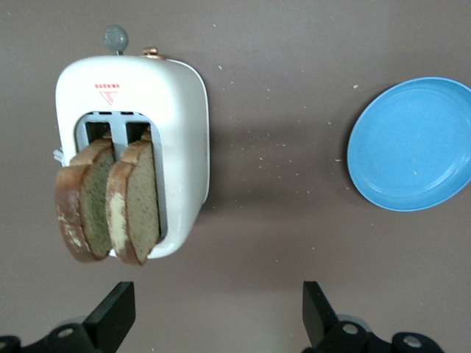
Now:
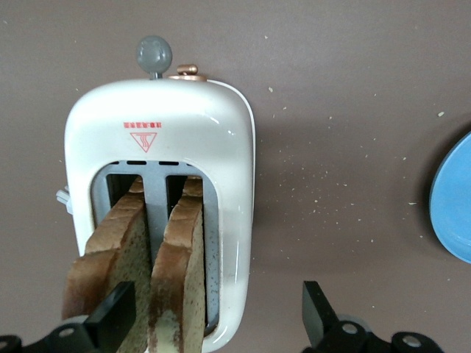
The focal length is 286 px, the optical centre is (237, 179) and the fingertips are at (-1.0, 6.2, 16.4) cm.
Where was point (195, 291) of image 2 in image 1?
[142, 195]
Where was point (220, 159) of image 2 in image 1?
[161, 109]
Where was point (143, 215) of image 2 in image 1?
[111, 151]
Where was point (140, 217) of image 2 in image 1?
[108, 151]
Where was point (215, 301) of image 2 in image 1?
[165, 215]
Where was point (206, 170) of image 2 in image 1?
[152, 117]
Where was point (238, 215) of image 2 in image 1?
[176, 150]
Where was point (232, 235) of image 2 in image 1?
[172, 165]
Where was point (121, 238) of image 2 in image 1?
[93, 159]
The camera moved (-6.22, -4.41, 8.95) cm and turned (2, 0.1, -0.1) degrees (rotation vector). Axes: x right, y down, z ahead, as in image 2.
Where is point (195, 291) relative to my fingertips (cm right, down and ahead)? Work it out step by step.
Match in image 1: (142, 195)
Lens distortion: small
With the camera's turn undone = (142, 195) rotated by (-2, -0.1, 0.1) degrees = (141, 205)
Parallax in y = 205 - 291 = -86 px
Pixels from centre = 205 - 179 = 26 px
Depth = (focal length * move down - pixels from centre * move ahead) / parallax = (286 * (-4.41) - 26 * 8.95) / (-86) = (-1261.26 - 232.7) / (-86) = -1493.96 / (-86) = 17.4 cm
Right of the camera = (x - centre x) * depth / focal length = (195 - 237) * 17.4 / 286 = -2.6 cm
Down from the camera = (y - centre y) * depth / focal length = (291 - 179) * 17.4 / 286 = 6.8 cm
From the fingertips = (right, down, depth) - fingertips = (-2.6, 6.8, 17.4) - (-1.0, 6.2, 16.4) = (-1.6, 0.6, 1.0) cm
Between the fingers? maybe
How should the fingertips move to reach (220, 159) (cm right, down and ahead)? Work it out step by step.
Match in image 1: (161, 109)
Lens distortion: small
With the camera's turn undone = (161, 109) rotated by (-2, -0.1, 0.1) degrees = (161, 119)
Parallax in x = 161 - 220 = -59 px
Pixels from centre = 161 - 237 = -76 px
Depth = (focal length * move right - pixels from centre * move ahead) / parallax = (286 * (-6.22) - (-76) * 8.95) / (-59) = (-1778.92 - (-680.2)) / (-59) = -1098.72 / (-59) = 18.6 cm
Right of the camera = (x - centre x) * depth / focal length = (220 - 237) * 18.6 / 286 = -1.1 cm
Down from the camera = (y - centre y) * depth / focal length = (159 - 179) * 18.6 / 286 = -1.3 cm
From the fingertips = (right, down, depth) - fingertips = (-1.1, -1.3, 18.6) - (-1.0, 6.2, 16.4) = (-0.1, -7.5, 2.2) cm
Between the fingers? no
